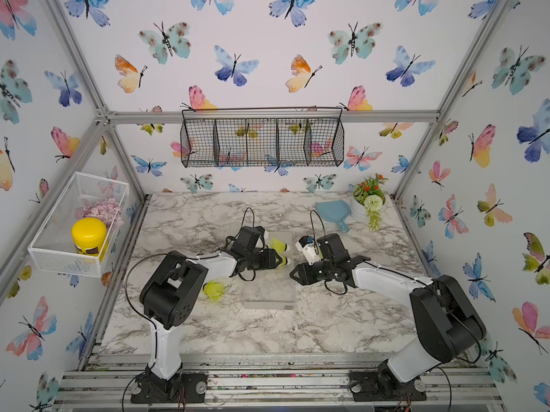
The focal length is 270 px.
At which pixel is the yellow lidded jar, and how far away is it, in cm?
(89, 234), 64.1 cm
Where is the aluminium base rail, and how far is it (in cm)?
(281, 379), 77.9 cm
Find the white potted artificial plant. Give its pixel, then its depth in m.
(369, 196), 1.021 m
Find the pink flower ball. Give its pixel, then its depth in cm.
(108, 210), 70.5 cm
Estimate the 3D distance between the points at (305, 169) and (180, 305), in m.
0.841
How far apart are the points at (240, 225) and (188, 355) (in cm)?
52.4
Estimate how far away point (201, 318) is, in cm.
88.3
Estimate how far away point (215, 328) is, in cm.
86.5
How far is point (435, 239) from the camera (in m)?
1.036
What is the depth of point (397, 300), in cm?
55.3
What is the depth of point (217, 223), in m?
1.140
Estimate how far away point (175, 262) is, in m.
0.549
